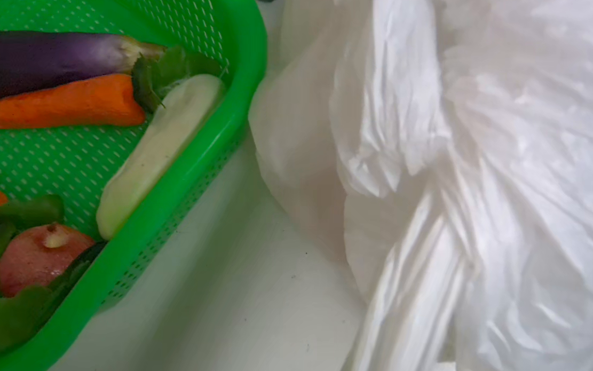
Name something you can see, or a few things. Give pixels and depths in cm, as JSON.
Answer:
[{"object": "bag", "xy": [531, 131], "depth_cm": 7.3}]

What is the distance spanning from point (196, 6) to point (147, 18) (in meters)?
0.093

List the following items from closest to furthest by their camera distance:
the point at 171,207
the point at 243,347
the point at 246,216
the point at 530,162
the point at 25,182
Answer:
the point at 530,162
the point at 171,207
the point at 243,347
the point at 246,216
the point at 25,182

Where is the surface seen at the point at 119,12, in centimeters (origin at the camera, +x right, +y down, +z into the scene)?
(-14.9, -13.9, 34.2)

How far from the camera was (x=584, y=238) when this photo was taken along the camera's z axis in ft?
0.233

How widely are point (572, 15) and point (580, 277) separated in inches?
2.18

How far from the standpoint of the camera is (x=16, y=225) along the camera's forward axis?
11.07 inches

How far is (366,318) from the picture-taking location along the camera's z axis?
3.00 inches

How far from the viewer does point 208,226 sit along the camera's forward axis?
0.959ft

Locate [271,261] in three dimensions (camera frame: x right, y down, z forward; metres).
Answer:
(-0.017, 0.055, 0.277)

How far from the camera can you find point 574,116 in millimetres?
73

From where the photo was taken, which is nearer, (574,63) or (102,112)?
(574,63)

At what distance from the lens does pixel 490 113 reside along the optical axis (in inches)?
2.97

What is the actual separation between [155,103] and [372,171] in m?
0.234

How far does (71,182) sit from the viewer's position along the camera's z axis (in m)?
0.313

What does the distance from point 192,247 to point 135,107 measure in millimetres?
108

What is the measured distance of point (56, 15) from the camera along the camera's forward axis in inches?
14.06

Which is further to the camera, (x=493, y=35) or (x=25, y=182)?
(x=25, y=182)
